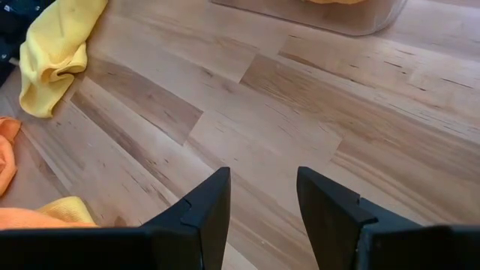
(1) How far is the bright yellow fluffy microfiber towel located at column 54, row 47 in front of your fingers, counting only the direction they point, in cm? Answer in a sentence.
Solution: Ignoring sideways offset, the bright yellow fluffy microfiber towel located at column 54, row 47 is ahead of the fingertips along the tool axis by 29.9 cm.
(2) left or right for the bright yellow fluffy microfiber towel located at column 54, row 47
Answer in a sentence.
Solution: With the gripper as reference, the bright yellow fluffy microfiber towel located at column 54, row 47 sits to the left.
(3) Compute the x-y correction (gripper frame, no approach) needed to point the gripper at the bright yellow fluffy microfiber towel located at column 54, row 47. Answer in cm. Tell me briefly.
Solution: Shift 30.5 cm to the left and 5.3 cm up.
